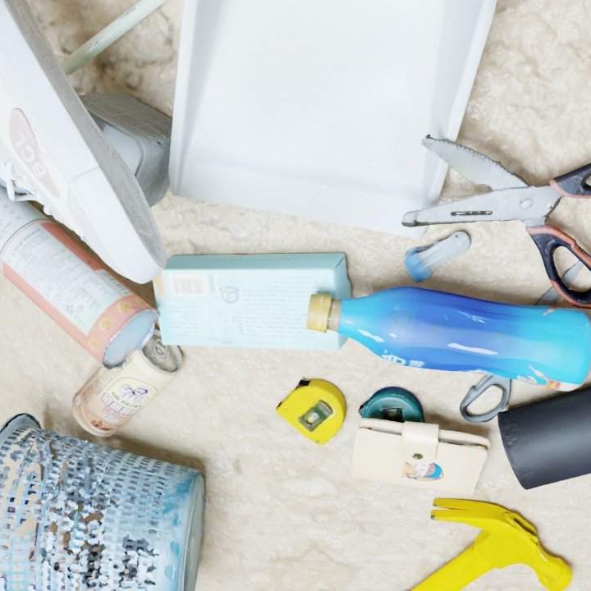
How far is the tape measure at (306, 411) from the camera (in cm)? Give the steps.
Endpoints: (293, 389), (339, 429)
Actual span ≈ 5.8 cm
Apparent span = sqrt((339 - 293)^2 + (429 - 389)^2) = 61 px
Focal length ≈ 750 px
Distance from the camera = focal length * actual span / apparent span = 750 * 5.8 / 61 = 71.3 cm
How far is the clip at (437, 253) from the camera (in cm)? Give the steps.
Endpoints: (407, 272), (466, 232)
Actual span ≈ 5.9 cm
Apparent span = sqrt((466 - 407)^2 + (272 - 232)^2) = 71 px
Distance from the camera = focal length * actual span / apparent span = 750 * 5.9 / 71 = 62.3 cm
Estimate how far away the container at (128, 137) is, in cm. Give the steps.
Endpoints: (87, 93), (158, 202)
Actual span ≈ 11.1 cm
Apparent span = sqrt((158 - 87)^2 + (202 - 93)^2) = 130 px
Distance from the camera = focal length * actual span / apparent span = 750 * 11.1 / 130 = 64.0 cm
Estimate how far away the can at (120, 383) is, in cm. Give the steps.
Endpoints: (85, 430), (177, 346)
Actual span ≈ 12.4 cm
Apparent span = sqrt((177 - 85)^2 + (430 - 346)^2) = 125 px
Distance from the camera = focal length * actual span / apparent span = 750 * 12.4 / 125 = 74.4 cm
